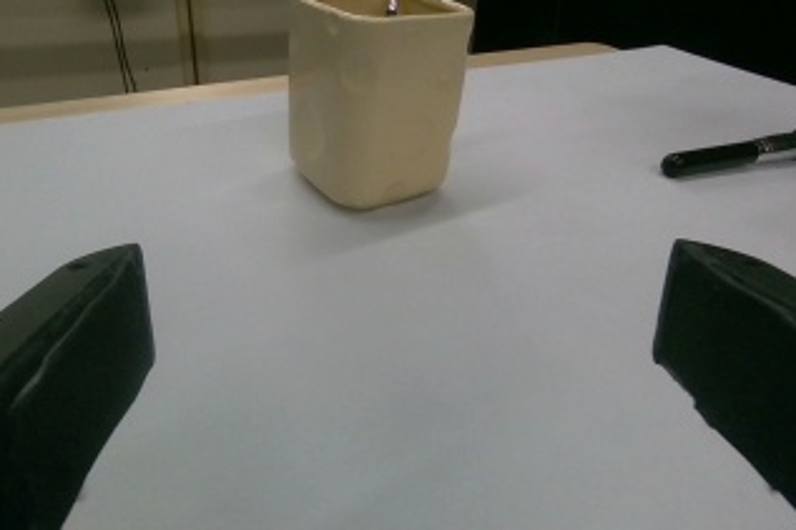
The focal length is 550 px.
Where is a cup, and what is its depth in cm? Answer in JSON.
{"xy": [377, 64], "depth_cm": 26.3}
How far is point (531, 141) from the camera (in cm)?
41.6
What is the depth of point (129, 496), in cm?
17.0
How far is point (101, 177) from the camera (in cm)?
33.6
